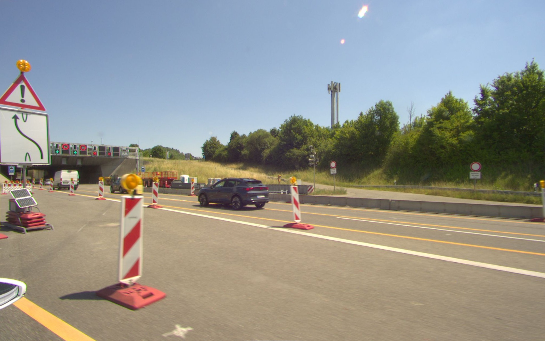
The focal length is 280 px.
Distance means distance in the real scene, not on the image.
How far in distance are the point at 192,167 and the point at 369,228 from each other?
57.1m

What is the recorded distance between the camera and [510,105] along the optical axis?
91.2 ft

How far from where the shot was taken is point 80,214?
11.4 m

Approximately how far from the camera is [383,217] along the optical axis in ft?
37.1

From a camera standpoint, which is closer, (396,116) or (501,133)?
(501,133)

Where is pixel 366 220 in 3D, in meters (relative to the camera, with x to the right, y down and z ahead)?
(3.44, 1.59, 10.27)

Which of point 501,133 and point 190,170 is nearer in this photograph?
point 501,133

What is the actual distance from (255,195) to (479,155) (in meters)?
28.3

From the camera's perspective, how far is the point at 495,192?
2136 centimetres

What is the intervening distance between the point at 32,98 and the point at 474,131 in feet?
125

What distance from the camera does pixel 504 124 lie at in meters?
29.5

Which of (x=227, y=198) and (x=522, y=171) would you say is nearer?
(x=227, y=198)

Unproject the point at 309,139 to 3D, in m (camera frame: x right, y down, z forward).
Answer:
(7.69, -7.28, 58.47)

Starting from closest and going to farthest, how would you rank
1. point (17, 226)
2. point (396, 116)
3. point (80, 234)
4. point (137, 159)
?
point (80, 234)
point (17, 226)
point (396, 116)
point (137, 159)

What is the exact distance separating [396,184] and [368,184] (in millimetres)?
5361

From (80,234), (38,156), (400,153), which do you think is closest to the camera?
(80,234)

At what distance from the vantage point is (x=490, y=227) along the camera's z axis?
9220 mm

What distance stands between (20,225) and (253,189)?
8.08 metres

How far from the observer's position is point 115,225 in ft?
28.9

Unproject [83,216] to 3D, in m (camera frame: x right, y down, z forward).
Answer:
(-7.40, 1.51, 10.87)

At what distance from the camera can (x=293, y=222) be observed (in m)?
9.52

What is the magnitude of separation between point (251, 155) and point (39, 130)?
68011 mm

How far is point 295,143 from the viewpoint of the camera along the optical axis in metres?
57.2
